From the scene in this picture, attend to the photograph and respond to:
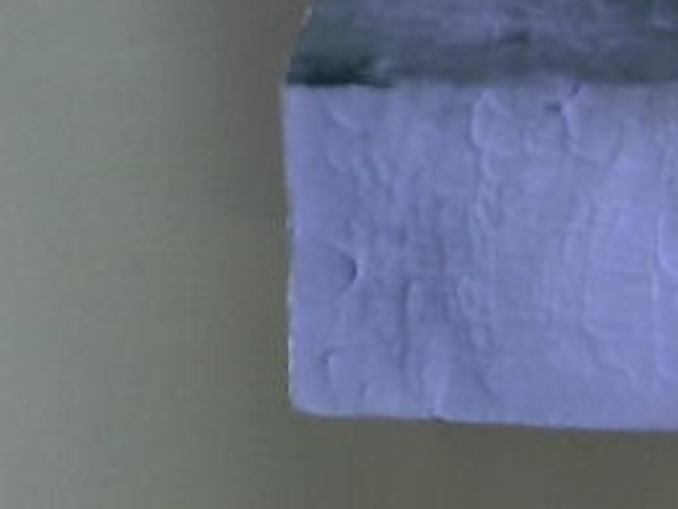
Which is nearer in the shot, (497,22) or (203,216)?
(497,22)

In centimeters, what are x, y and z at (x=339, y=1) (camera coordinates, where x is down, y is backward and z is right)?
(-4.0, -18.7, 0.0)

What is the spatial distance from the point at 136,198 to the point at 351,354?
3.04 inches

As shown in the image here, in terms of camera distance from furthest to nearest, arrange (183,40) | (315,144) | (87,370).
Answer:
(87,370), (183,40), (315,144)

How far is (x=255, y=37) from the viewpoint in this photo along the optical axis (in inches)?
8.73

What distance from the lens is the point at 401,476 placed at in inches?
10.51

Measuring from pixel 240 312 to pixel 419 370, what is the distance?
7.7 centimetres

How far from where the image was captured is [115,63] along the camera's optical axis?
22.8cm

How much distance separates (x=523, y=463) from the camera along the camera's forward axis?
26.1cm

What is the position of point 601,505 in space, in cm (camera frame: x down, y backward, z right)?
(5.5, -26.4, 5.7)

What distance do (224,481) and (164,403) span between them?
0.076 feet

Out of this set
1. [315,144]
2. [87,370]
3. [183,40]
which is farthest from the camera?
[87,370]

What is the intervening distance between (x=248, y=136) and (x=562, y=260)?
81mm

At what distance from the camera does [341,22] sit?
17.9 cm

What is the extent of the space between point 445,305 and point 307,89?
0.039m

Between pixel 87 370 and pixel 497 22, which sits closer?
pixel 497 22

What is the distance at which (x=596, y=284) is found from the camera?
6.80 inches

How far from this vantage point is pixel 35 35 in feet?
0.744

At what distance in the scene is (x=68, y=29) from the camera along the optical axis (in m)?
0.225

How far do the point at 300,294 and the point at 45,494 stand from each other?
128 mm

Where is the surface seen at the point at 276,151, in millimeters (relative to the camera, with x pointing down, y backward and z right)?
(-20, -233, -12)

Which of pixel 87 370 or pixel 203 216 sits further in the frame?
pixel 87 370

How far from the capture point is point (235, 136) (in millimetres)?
232
